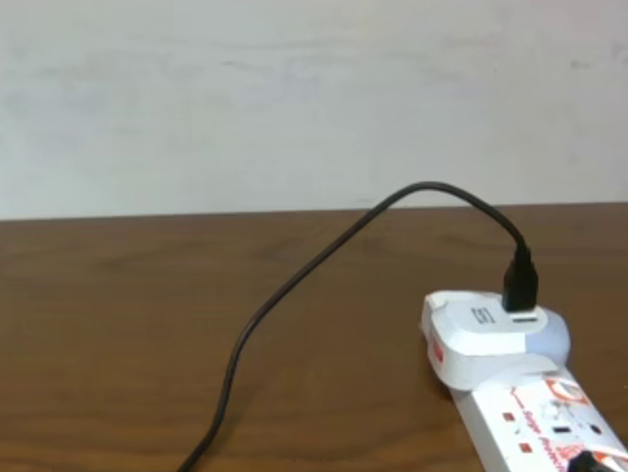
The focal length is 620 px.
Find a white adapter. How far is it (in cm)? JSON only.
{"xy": [499, 350], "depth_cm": 32.4}
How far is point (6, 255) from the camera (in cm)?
56.5
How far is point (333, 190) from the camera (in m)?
0.61
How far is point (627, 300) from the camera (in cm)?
45.2
